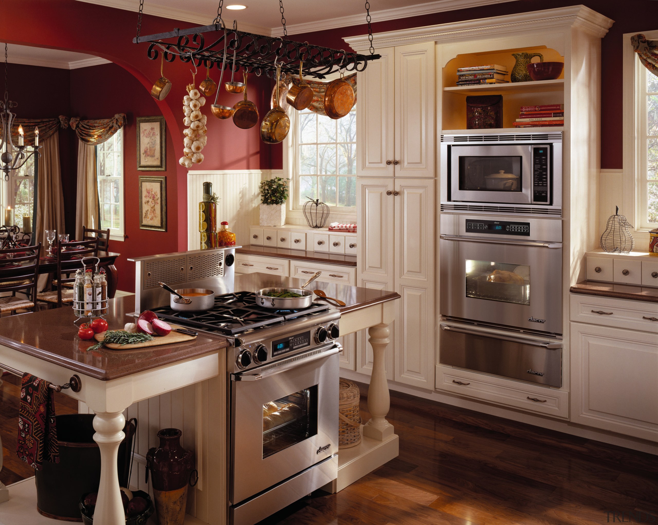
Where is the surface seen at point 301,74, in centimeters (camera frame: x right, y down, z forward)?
(-12, -82, 270)

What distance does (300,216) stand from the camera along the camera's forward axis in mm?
5695

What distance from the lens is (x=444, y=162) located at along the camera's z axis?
400 centimetres

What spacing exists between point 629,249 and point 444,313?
1.19 metres

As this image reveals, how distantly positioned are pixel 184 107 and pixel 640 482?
3.49 metres

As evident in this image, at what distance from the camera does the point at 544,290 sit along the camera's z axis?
3.68 meters

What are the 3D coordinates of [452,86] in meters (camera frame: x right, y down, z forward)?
(0.81, -1.16, 4.09)

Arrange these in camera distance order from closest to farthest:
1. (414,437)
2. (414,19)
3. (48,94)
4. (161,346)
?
(161,346), (414,437), (414,19), (48,94)

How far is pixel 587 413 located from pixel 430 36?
2.50m

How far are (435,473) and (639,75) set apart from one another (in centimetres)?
267

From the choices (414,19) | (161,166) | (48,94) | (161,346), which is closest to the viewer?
(161,346)

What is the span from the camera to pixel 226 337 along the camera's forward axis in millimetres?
2389

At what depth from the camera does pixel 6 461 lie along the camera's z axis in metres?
3.28

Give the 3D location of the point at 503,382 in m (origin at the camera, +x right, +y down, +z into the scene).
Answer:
(1.09, 0.75, 3.89)

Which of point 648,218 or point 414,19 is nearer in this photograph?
point 648,218

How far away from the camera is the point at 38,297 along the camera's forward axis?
5.45 m

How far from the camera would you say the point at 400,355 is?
433cm

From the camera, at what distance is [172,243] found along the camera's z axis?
6.13 m

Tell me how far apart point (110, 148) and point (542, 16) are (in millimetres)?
5173

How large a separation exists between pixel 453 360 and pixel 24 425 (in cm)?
264

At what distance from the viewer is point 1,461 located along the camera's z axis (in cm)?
272

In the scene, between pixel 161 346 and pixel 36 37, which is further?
pixel 36 37

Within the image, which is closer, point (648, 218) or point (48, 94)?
point (648, 218)
